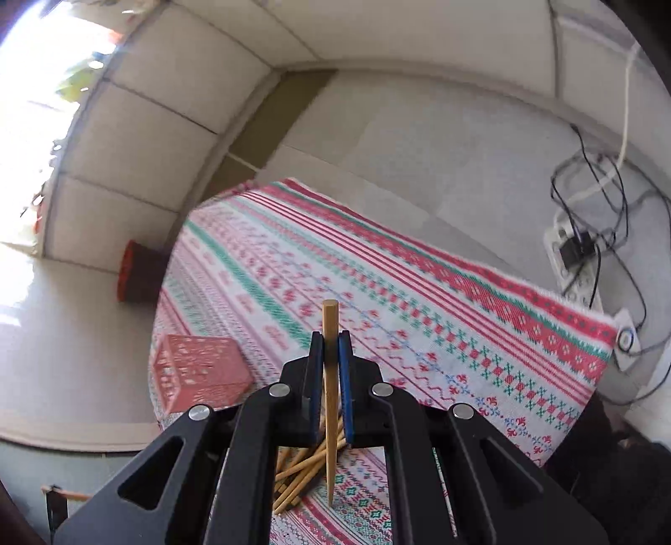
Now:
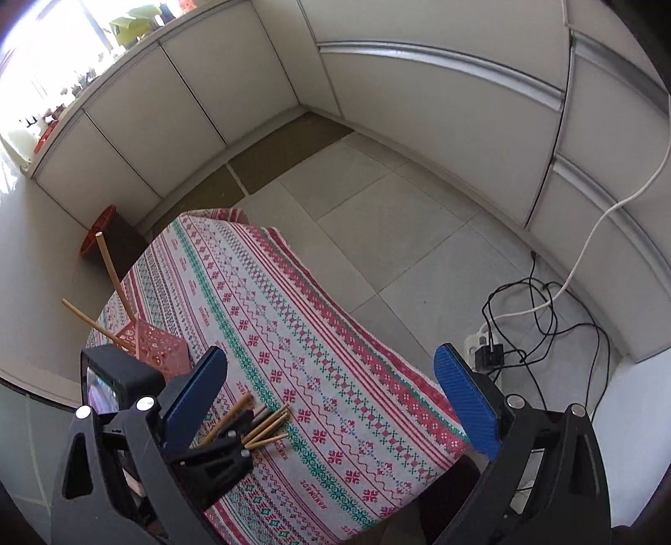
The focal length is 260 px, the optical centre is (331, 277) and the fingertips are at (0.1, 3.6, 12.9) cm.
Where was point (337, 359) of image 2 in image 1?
[419, 297]
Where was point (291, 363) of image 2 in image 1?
[361, 321]
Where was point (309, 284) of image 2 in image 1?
[351, 218]
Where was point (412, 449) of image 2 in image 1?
[545, 390]
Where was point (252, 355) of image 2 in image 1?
[310, 328]
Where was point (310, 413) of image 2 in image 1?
[404, 380]
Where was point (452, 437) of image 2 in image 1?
[587, 358]
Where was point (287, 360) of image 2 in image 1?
[355, 320]
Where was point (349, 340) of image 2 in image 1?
[425, 267]
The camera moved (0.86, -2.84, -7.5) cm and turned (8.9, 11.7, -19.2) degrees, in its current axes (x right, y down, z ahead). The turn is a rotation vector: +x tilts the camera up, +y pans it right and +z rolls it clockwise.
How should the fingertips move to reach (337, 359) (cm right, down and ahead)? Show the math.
Match in image 1: (419, 297)
Lens distortion: too large to triangulate
Depth by eye: about 27.3 cm
Right of the camera: about 0.7 cm
Down from the camera: about 9.0 cm
From the fingertips = (right, down, depth) - fingertips = (0.7, 9.0, 27.3) - (0.1, 3.6, 12.9) = (0.6, 5.4, 14.4) cm
Between the fingers? no
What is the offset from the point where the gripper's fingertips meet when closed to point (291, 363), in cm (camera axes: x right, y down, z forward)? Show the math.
Match in image 1: (361, 321)
Lens distortion: small
Corrected for the turn = (361, 321) rotated by (-8.9, -11.7, 19.2) degrees = (285, 362)
Disparity in x = 285 - 291 = -6 px, too small to triangulate
Depth by eye: about 28.7 cm
Right of the camera: about -4.6 cm
Down from the camera: about 10.0 cm
From the fingertips = (right, down, depth) - fingertips = (-4.6, 10.0, 28.7) - (0.1, 3.6, 12.9) = (-4.7, 6.4, 15.8) cm
Between the fingers? no
